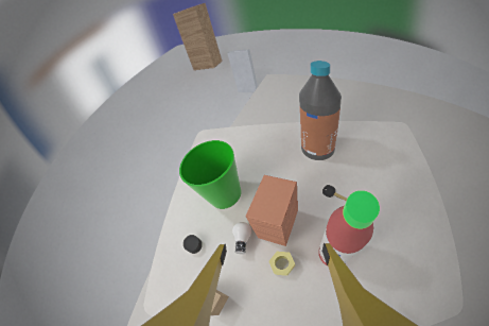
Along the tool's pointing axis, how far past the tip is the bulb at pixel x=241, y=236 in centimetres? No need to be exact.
12 cm
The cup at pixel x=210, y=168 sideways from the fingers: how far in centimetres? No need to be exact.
11 cm to the left
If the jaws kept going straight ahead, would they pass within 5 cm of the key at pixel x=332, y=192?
no
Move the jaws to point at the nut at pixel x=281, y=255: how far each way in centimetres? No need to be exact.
1 cm to the right, 9 cm down
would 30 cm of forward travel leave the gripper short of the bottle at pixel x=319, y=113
no
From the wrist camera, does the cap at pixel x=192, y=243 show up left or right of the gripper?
left
